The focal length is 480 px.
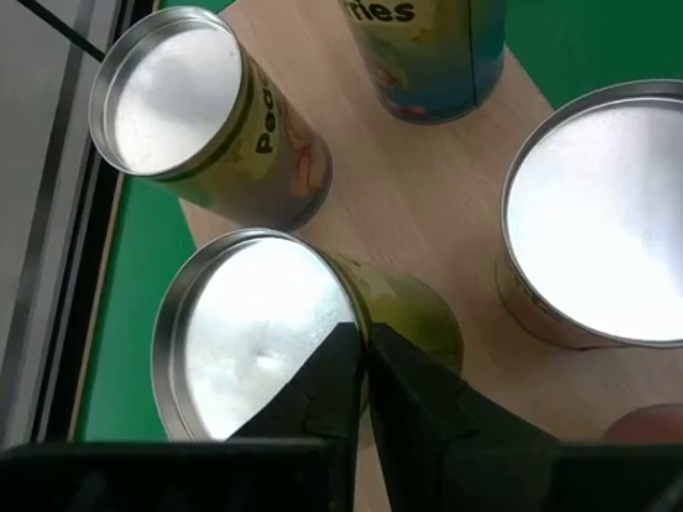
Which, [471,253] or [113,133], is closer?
[113,133]

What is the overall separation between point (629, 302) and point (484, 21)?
0.12 m

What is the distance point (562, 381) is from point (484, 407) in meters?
0.16

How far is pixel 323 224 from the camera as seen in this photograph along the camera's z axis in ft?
0.82

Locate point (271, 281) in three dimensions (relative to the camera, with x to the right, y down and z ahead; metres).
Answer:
(-0.019, 0.007, 0.127)

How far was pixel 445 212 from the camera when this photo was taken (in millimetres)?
231

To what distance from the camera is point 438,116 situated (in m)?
0.23

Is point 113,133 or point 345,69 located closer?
point 113,133

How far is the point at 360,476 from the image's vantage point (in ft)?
0.72

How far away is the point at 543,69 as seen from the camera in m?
0.28

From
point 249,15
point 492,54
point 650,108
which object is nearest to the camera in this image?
point 650,108

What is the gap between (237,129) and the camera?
0.17m

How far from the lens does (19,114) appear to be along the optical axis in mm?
1653

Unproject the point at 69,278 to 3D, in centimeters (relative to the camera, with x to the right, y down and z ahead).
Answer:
(-19.7, 1.6, 33.3)

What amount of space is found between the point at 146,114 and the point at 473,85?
5.62 inches

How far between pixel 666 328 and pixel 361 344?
2.89 inches

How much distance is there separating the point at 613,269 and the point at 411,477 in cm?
7.9

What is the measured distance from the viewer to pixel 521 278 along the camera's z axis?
0.12 meters

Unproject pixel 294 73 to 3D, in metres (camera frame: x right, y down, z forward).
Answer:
(-0.027, -0.104, 0.272)

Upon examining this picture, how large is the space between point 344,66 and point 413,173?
0.248 ft

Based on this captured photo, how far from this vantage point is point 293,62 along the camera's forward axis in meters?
0.27

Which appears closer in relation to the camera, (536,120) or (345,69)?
(536,120)

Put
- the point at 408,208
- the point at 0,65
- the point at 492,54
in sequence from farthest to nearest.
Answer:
1. the point at 0,65
2. the point at 408,208
3. the point at 492,54
